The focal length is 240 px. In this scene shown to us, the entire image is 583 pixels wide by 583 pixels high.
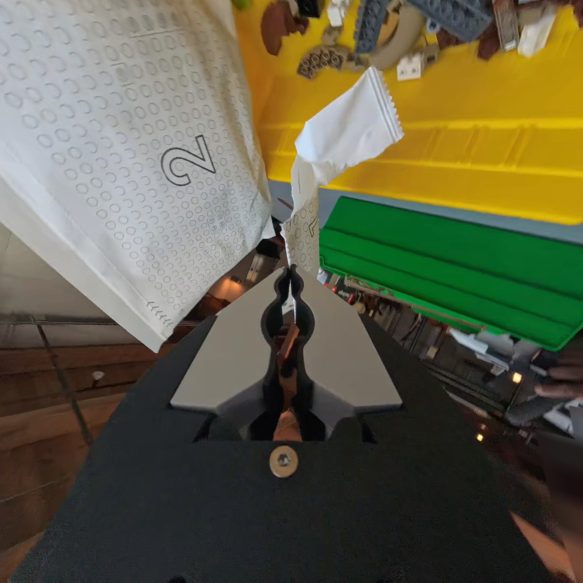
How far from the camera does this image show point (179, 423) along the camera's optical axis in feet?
0.200

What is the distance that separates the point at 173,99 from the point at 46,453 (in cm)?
360.2

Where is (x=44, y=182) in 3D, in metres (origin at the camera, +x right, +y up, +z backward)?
(-0.143, 0.063, -0.141)

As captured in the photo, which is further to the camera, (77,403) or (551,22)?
(77,403)

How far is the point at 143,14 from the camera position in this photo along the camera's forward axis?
13.7 centimetres

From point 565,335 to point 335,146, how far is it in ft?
0.860

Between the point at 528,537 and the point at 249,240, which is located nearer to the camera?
the point at 249,240

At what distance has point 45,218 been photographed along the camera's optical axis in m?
0.149

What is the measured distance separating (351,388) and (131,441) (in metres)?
0.056

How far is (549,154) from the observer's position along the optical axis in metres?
0.139

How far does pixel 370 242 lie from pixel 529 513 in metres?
5.266

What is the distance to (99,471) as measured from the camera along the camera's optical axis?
0.172 ft

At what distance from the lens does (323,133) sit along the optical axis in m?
0.139

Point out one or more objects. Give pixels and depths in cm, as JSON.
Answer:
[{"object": "big white bag", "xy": [126, 142], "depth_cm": 15.6}, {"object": "bricks", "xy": [410, 34], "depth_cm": 15.9}, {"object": "yellow bin", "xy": [473, 142], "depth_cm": 16.0}, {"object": "green bin", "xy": [441, 268], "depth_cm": 27.3}, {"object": "torn paper bag", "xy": [340, 132], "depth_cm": 13.9}]

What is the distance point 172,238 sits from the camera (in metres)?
0.208

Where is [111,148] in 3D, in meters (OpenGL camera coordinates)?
(-0.113, 0.089, -0.153)

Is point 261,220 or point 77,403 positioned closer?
point 261,220

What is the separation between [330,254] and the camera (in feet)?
1.103
